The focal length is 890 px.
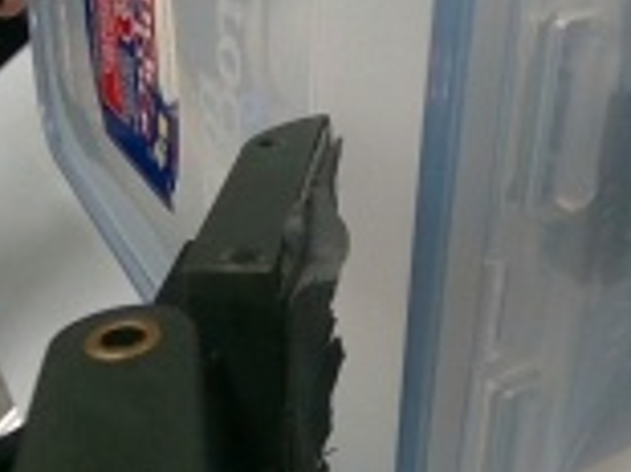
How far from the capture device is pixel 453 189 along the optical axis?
0.09 metres

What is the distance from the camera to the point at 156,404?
0.06m

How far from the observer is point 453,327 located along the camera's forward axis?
9.8 centimetres

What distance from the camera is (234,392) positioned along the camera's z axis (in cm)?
7.6

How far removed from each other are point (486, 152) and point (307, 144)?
1.9 cm

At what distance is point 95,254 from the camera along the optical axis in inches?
15.47

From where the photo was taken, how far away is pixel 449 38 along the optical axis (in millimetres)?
85

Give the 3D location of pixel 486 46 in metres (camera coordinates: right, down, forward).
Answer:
(0.017, -0.019, 0.085)

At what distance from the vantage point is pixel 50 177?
1.473ft

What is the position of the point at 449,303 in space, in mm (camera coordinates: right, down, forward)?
(15, 7, 97)

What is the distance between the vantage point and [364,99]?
11.3 cm

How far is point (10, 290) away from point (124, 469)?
377 millimetres

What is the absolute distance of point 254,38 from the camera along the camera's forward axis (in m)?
0.16

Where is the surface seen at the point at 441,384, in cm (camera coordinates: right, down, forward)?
(1.4, 1.6, 10.0)
